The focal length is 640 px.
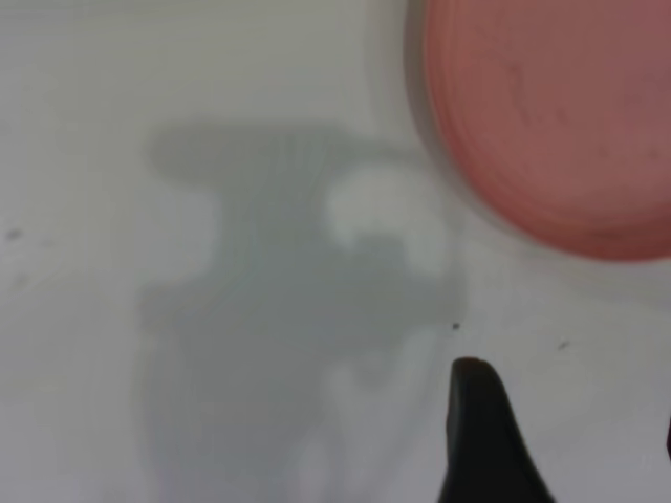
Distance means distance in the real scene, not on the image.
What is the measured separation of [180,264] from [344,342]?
89 mm

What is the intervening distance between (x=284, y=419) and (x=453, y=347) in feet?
0.307

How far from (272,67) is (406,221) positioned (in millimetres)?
99

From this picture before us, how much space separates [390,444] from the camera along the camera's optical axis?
0.333 m

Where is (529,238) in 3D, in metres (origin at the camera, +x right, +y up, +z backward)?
(0.095, 0.011, -0.327)

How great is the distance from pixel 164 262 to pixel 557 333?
0.202m

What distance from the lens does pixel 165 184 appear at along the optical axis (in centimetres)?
30.7

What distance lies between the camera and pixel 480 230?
32.5 cm

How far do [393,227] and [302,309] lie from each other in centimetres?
6.1

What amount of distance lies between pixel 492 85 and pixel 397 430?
0.180 metres

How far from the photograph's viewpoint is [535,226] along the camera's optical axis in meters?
0.324

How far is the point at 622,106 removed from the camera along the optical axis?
32.3 centimetres

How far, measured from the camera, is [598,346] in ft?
1.109

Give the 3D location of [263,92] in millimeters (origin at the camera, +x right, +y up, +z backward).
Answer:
(-38, 80, -308)

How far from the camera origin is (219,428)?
323mm

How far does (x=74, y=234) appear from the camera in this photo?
306 mm

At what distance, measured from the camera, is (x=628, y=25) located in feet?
1.047

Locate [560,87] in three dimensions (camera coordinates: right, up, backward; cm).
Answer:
(10.7, 8.5, -32.0)
